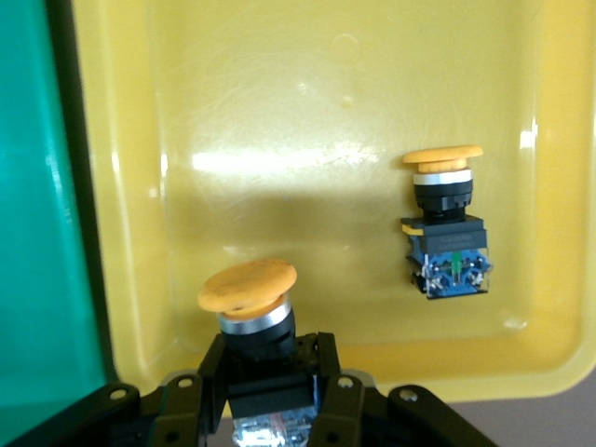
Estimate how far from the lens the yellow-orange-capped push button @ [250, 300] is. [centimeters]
12.5 centimetres
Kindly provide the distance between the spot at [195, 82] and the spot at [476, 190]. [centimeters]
17.3 centimetres
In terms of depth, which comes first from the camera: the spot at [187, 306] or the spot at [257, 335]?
the spot at [257, 335]
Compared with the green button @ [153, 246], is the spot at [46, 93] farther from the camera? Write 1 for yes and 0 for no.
I'd need a view that shows the green button, and this one doesn't.
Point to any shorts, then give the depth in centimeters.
I don't see any shorts in this image.
